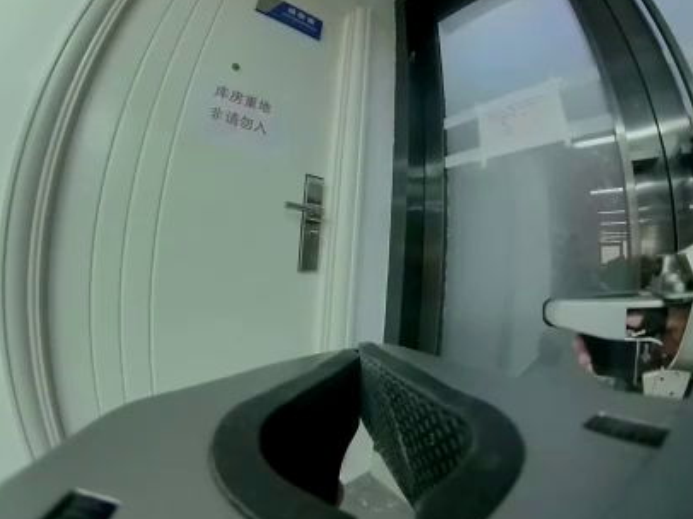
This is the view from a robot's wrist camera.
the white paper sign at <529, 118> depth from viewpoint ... 82.8 cm.
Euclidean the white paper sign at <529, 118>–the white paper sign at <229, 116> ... 106.5 cm.
